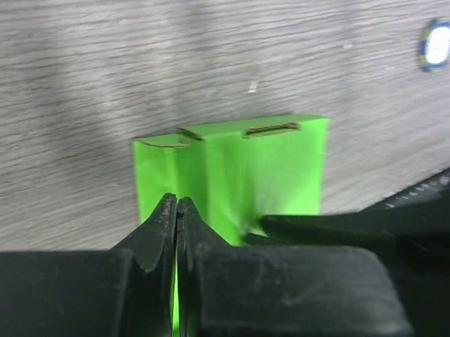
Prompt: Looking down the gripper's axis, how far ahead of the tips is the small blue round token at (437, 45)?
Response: Around 6 in to go.

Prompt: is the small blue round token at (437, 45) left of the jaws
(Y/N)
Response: N

